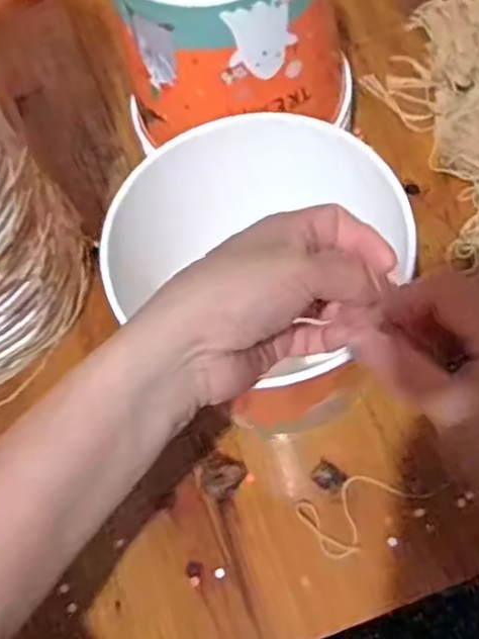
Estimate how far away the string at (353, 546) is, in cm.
45.3
